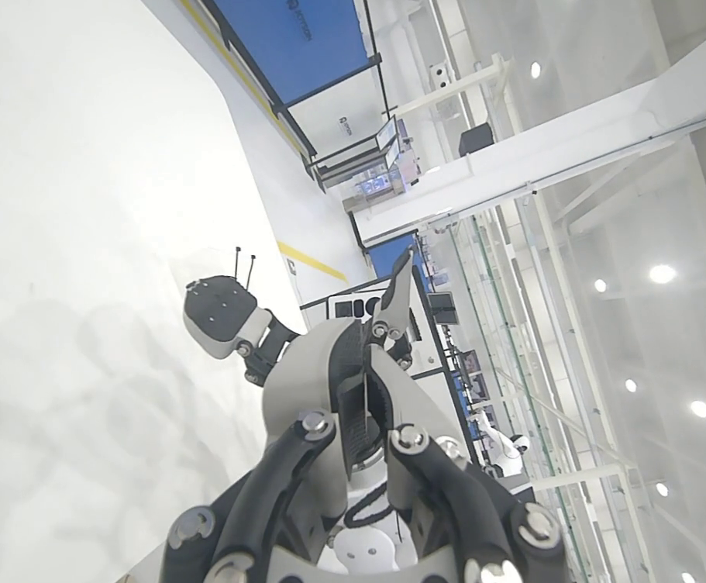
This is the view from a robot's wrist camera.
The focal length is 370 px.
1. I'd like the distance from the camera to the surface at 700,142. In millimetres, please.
Approx. 2628 mm
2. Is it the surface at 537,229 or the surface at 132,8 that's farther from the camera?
The surface at 537,229
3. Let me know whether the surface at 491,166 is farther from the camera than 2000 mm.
Yep
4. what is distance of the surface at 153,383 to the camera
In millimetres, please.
Approx. 264 mm
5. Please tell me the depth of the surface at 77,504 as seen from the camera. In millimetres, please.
Approx. 179 mm
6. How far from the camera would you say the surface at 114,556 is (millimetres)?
Approx. 182 mm
